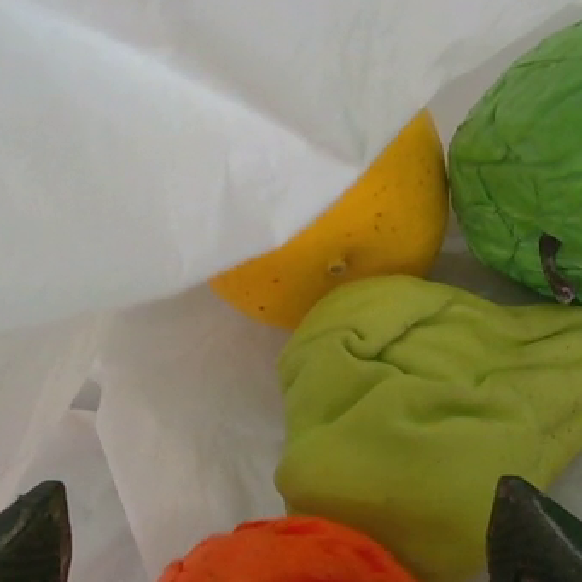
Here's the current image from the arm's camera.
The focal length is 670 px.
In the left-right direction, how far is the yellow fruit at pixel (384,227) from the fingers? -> I'd say 2.5 cm to the right.
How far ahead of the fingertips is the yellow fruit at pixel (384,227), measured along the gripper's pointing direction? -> 8.2 cm more.
